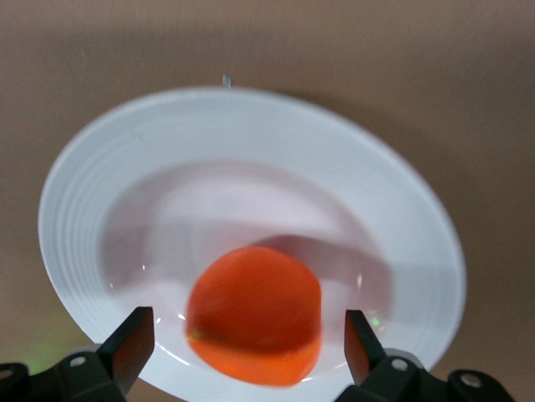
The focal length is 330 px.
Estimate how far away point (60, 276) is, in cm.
18.2
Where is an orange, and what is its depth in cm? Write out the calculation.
Pixel: (254, 315)
Endpoints: (187, 302), (321, 326)
Apparent span = sqrt((321 - 187)**2 + (326 - 302)**2) = 136 px
True span ~ 6.7 cm
Distance from the camera = focal length * true span / apparent span = 330 * 6.7 / 136 = 16.3 cm
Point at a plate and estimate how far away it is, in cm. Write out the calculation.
Pixel: (109, 181)
Endpoints: (40, 244), (459, 244)
Apparent span = 459 - 40 = 419 px
True span ~ 20.3 cm
Distance from the camera = focal length * true span / apparent span = 330 * 20.3 / 419 = 16.0 cm
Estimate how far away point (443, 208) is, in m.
0.16
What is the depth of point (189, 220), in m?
0.17
